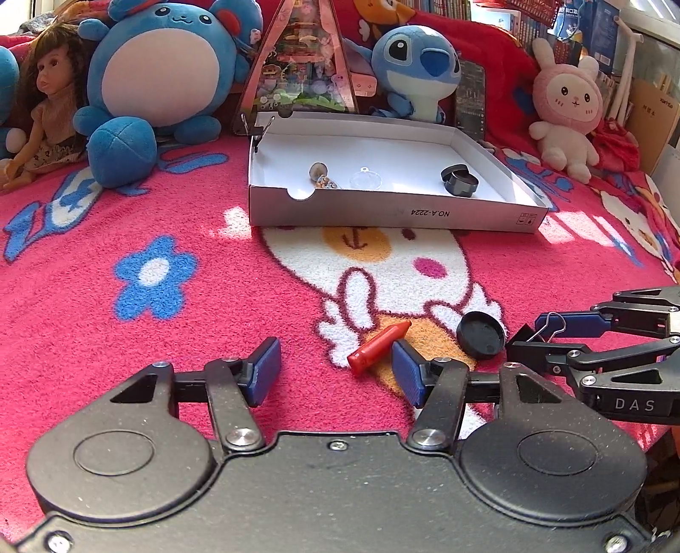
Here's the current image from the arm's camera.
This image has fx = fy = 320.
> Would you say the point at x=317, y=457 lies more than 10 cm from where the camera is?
no
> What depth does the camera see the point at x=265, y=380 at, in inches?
Somewhere near 4.4 in.
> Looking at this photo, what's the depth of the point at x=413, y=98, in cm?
About 41.7 cm.
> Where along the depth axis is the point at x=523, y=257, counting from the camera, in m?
Roughly 0.267 m.
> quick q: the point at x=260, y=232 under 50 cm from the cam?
yes
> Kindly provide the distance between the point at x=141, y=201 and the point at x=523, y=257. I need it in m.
My estimate is 0.363 m.
